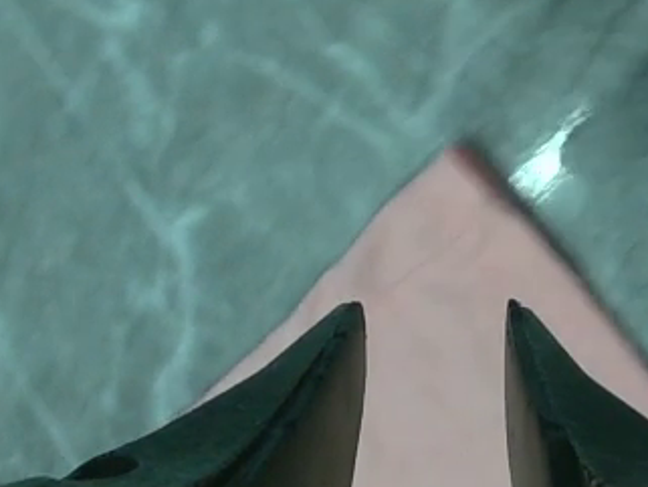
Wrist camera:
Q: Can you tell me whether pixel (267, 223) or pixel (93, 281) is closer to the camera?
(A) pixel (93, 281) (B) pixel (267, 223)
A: B
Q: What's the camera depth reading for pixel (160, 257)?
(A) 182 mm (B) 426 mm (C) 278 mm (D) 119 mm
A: C
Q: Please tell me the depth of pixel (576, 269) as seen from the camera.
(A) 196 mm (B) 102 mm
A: A
